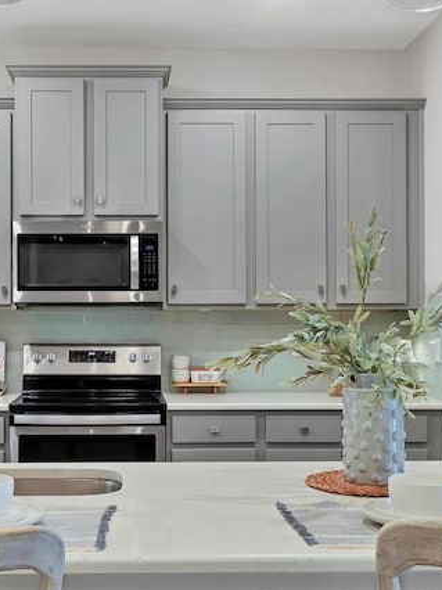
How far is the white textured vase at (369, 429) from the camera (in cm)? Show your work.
Endpoints: (369, 373), (369, 485)
True size ~ 25.0 cm
Size in the image = 485 - 373 = 112 px
Focal length ~ 840 px
Distance = focal length * true size / size in the image = 840 * 25.0 / 112 = 187.5 cm
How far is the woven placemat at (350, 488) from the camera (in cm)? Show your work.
Endpoints: (306, 476), (388, 489)
True size ~ 18.6 cm
Size in the image = sqrt((388 - 306)**2 + (489 - 476)**2) = 83 px
Distance = focal length * true size / size in the image = 840 * 18.6 / 83 = 188.2 cm
